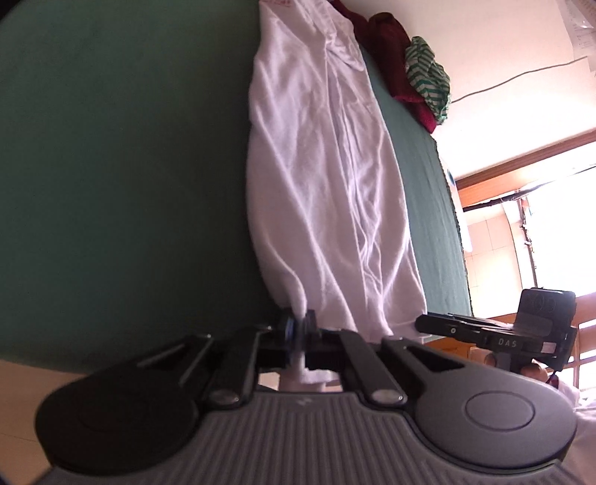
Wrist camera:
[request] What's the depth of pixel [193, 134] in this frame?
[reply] 158 mm.
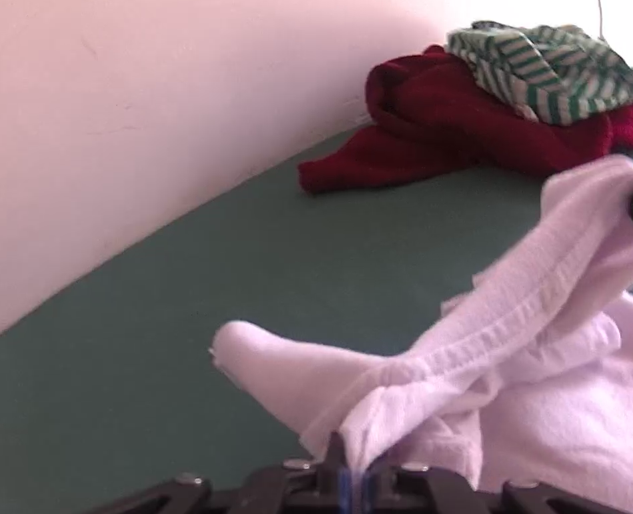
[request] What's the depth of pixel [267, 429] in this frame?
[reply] 288 mm.
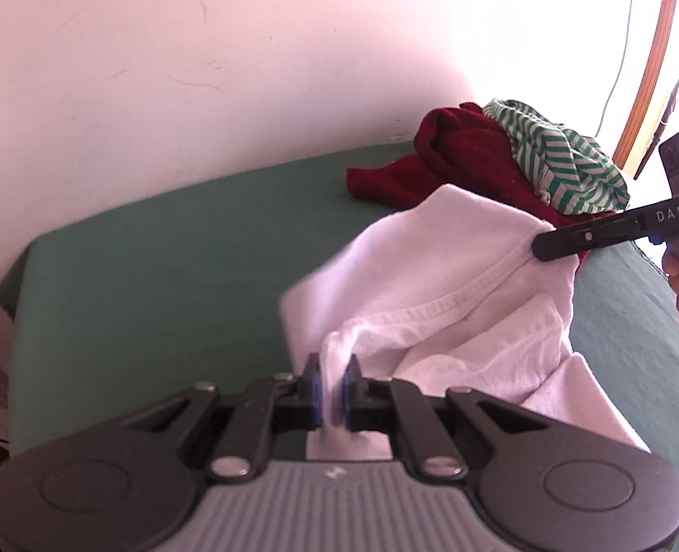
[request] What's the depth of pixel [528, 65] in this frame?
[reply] 557 mm.
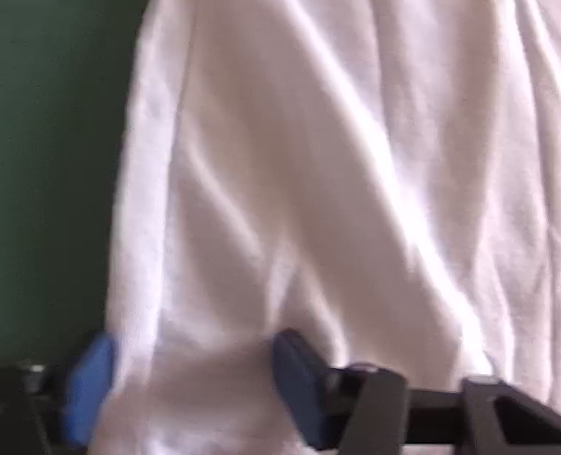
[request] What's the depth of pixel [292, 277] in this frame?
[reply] 176 mm.
